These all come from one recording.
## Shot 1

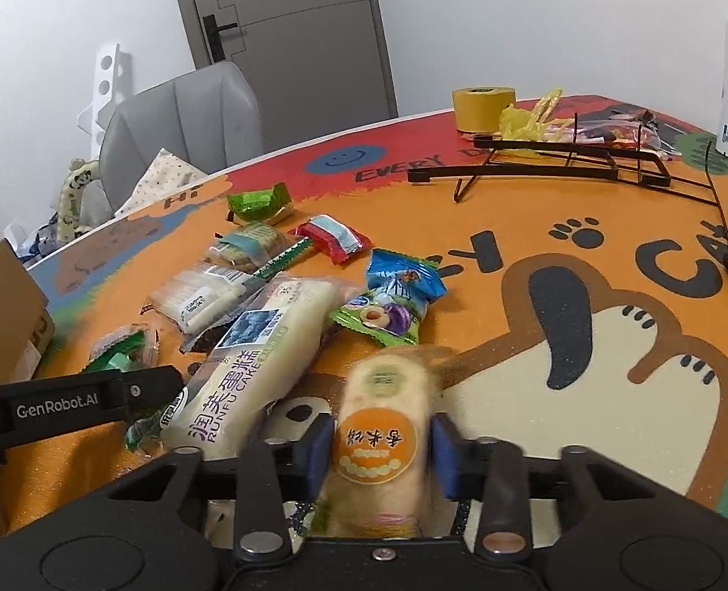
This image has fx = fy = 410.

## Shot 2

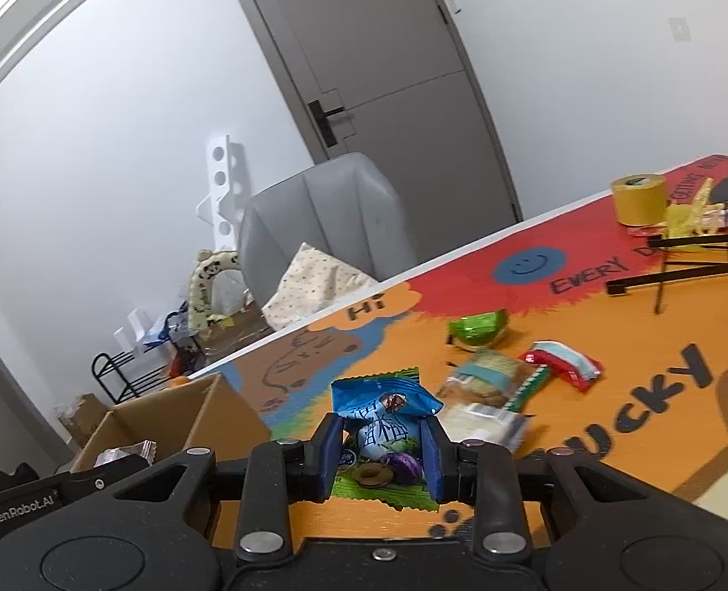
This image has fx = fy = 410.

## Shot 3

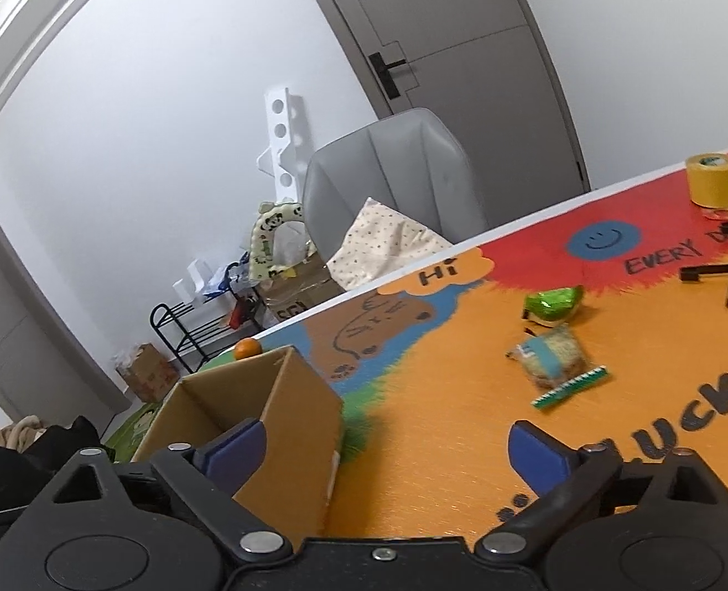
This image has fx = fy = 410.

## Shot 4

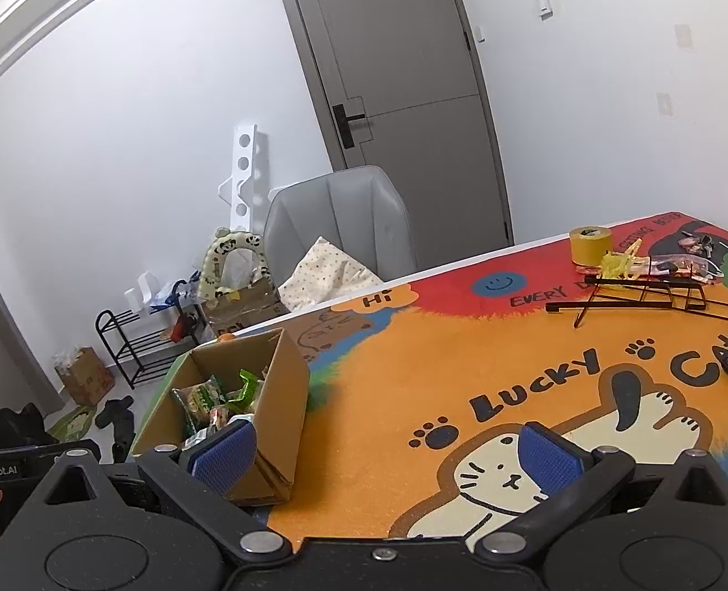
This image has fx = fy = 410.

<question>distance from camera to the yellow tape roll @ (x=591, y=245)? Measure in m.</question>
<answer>0.633 metres.</answer>
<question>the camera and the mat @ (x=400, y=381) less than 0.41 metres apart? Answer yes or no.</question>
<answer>No.</answer>
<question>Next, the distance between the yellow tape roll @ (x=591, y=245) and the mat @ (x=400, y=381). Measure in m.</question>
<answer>0.411 metres.</answer>
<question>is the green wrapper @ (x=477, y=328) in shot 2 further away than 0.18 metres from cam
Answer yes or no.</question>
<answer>Yes.</answer>
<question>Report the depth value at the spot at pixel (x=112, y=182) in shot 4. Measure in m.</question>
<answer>1.980 metres.</answer>
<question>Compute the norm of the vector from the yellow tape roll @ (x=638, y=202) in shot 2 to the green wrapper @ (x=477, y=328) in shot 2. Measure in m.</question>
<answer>0.291 metres.</answer>
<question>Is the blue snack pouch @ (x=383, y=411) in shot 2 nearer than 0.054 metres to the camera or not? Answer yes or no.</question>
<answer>No.</answer>
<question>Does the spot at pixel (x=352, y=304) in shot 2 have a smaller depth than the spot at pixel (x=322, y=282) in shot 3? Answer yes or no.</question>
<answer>Yes.</answer>
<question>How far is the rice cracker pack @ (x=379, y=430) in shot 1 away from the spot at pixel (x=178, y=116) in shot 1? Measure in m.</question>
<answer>1.122 metres.</answer>
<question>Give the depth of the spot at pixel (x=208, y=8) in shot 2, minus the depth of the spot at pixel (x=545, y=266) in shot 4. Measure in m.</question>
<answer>0.852 metres.</answer>
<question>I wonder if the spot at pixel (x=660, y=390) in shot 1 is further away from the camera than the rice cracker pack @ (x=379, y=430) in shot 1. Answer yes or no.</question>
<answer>Yes.</answer>
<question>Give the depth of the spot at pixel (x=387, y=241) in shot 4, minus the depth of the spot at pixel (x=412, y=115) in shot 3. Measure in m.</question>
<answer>0.225 metres.</answer>
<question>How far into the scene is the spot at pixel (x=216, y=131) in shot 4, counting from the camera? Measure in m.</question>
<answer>1.953 metres.</answer>
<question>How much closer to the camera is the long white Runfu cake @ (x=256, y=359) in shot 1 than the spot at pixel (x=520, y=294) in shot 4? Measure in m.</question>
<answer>0.460 metres.</answer>
